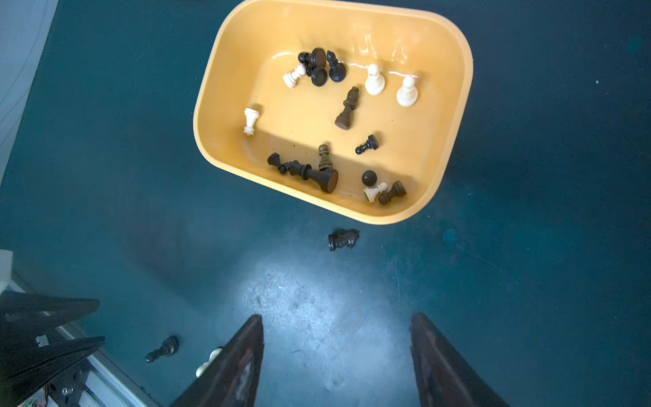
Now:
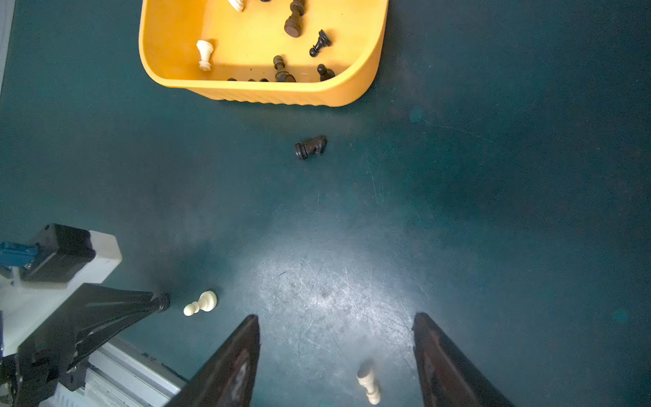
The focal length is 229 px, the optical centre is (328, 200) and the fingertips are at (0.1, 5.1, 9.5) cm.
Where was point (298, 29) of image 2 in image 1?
[348, 125]
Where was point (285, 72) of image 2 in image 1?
[330, 165]
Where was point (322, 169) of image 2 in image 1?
[350, 262]
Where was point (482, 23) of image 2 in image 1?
[525, 167]
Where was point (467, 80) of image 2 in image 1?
[503, 218]
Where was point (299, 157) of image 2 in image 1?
[330, 249]
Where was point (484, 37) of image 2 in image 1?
[525, 181]
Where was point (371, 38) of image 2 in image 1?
[430, 188]
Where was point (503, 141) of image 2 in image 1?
[528, 285]
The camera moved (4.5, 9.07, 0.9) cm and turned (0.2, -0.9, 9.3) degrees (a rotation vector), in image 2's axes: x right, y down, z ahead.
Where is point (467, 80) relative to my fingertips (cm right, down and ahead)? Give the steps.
Same point in image 1: (503, 218)
Lens distortion: small, but non-square pixels can throw off triangulation
Depth by eye ~ 20.7 cm
Right of the camera ~ 12.6 cm
Down from the camera ~ -10.2 cm
Offset = (right, down, depth) - fingertips = (12.6, -10.2, 20.7) - (0.1, 5.1, 9.5) = (12.5, -15.3, 11.2) cm
Would closing now pinch that exact spot? no
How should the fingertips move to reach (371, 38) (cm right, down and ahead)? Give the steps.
Same point in image 1: (430, 188)
Lens distortion: small
Without the rotation = (430, 188) rotated by (-0.2, 0.9, -9.3) degrees = (431, 172)
Parallax in y = 172 - 38 = 134 px
Pixels from centre = 172 - 200 = -28 px
Depth = (focal length * move down - pixels from centre * move ahead) / parallax = (229 * 9.07 - (-28) * 0.9) / 134 = (2077.03 - (-25.2)) / 134 = 2102.23 / 134 = 15.7 cm
Right of the camera ~ 3.0 cm
Down from the camera ~ -10.4 cm
Offset = (right, down, depth) - fingertips = (3.0, -10.4, 15.7) - (0.1, 5.1, 9.5) = (2.9, -15.5, 6.2) cm
Would closing now pinch that exact spot? no
